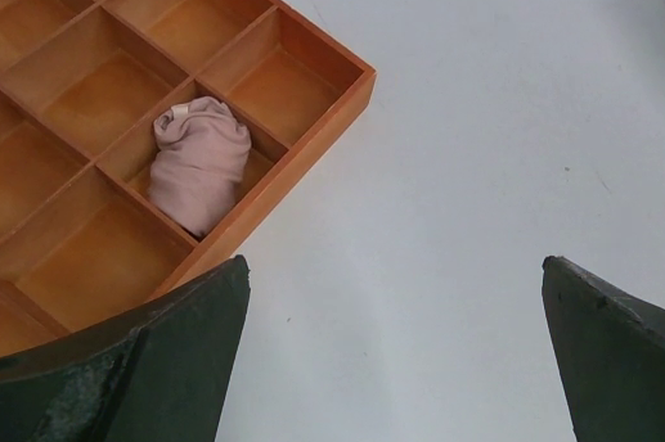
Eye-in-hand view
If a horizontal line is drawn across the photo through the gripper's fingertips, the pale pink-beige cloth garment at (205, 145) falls above it.
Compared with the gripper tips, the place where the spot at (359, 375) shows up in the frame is lower.
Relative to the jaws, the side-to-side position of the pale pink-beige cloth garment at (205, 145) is 12 cm left.
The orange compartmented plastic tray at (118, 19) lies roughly 31 cm from the fingertips.
